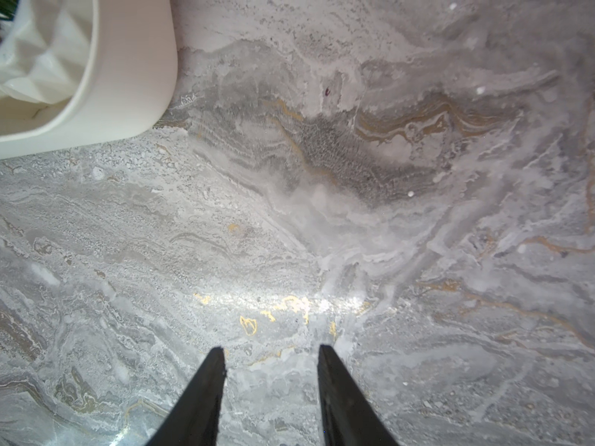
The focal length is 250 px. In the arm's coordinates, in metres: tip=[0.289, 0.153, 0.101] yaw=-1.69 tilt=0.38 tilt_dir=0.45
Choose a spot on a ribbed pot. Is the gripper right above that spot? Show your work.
Ribbed pot: pixel (38, 57)
Going straight down, the gripper lands at: (295, 274)
Gap right in the picture ≈ -0.108 m
Gap up in the picture ≈ 0.113 m
Picture right, in the arm's axes = (cos(yaw), sin(yaw)) = (cos(-1.69), sin(-1.69)) = (-0.119, -0.993)
Picture up, in the arm's axes = (-sin(yaw), cos(yaw)) = (0.993, -0.119)
Move = gap right × picture right + gap up × picture up = -0.108 × (-0.119, -0.993) + 0.113 × (0.993, -0.119) = (0.125, 0.094) m
Goal = tip + move = (0.289, 0.153) + (0.125, 0.094) = (0.414, 0.247) m
Length of the move = √(0.125² + 0.094²) = 0.156 m
Lined up (within 0.02 m)? 0.156 ≥ 0.02, so no
